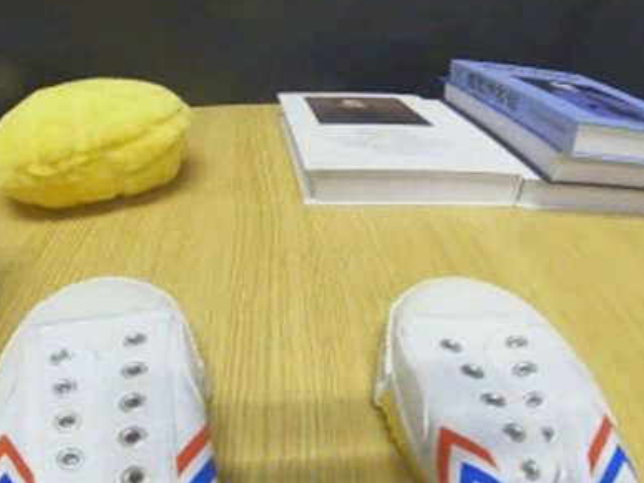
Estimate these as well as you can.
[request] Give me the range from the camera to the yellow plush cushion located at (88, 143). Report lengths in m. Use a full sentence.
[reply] Seen from the camera, the yellow plush cushion located at (88, 143) lies at a depth of 0.336m.
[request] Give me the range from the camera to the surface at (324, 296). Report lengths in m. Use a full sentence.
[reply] Seen from the camera, the surface at (324, 296) lies at a depth of 0.299m.
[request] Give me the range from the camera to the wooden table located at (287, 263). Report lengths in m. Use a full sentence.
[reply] Seen from the camera, the wooden table located at (287, 263) lies at a depth of 0.328m.
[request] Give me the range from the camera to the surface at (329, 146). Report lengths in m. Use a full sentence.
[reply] Seen from the camera, the surface at (329, 146) lies at a depth of 0.441m.
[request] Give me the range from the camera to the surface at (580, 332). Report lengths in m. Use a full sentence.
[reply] Seen from the camera, the surface at (580, 332) lies at a depth of 0.285m.
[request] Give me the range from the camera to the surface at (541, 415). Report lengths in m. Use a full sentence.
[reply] Seen from the camera, the surface at (541, 415) lies at a depth of 0.168m.
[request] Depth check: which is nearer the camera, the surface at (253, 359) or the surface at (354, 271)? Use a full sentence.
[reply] Looking at the surface at (253, 359) and the surface at (354, 271), the camera sits closer to the surface at (253, 359).
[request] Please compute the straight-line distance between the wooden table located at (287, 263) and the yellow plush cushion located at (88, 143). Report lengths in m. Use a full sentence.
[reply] Measured point to point, the wooden table located at (287, 263) and the yellow plush cushion located at (88, 143) are 0.162m apart.
